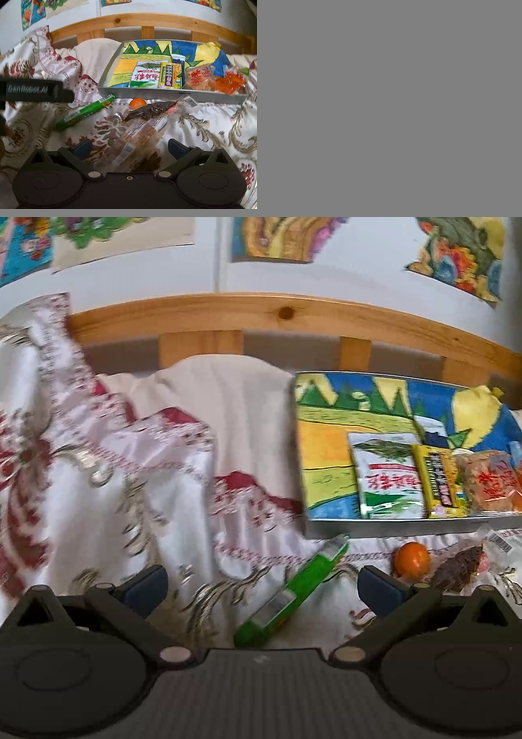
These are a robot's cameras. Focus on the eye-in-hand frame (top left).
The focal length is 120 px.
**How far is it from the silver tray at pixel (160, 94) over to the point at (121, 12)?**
Around 39.5 cm

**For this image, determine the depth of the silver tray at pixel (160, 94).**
Around 22.6 cm

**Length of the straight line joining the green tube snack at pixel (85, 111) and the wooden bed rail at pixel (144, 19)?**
Around 35.8 cm

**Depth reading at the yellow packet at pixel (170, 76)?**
Around 24.8 cm

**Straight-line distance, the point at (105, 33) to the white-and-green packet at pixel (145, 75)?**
Around 26.5 cm

